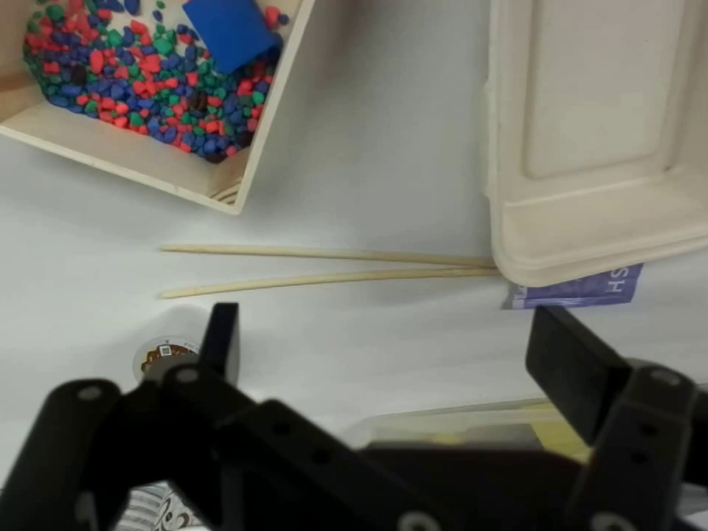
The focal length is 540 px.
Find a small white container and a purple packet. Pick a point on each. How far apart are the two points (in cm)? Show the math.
Small white container: at (616, 122), depth ≈ 28.7 cm
Purple packet: at (606, 288), depth ≈ 33.9 cm
Difference in the image plane ≈ 9.4 cm
Depth difference = 33.9 - 28.7 = 5.2 cm
Total distance = √(difference in the image plane² + depth difference²) = √(9.4² + 5.2²) = 10.7 cm
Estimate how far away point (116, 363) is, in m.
0.371
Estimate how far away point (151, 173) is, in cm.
25.2
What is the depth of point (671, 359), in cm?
36.8
